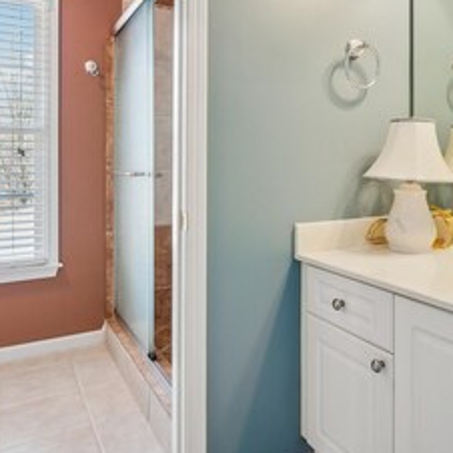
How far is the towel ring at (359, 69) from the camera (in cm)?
180.1
